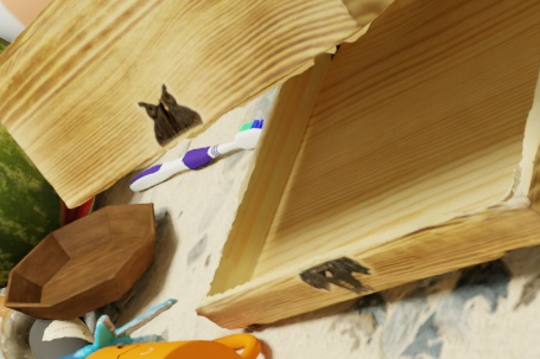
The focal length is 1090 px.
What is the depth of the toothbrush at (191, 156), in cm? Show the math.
Edges: (130, 190), (262, 130)
Real span across the view: about 11.1 cm
Apparent span = sqrt((262 - 130)^2 + (190 - 130)^2) = 145 px
Depth = focal length * real span / apparent span = 1090 * 11.1 / 145 = 83.4 cm
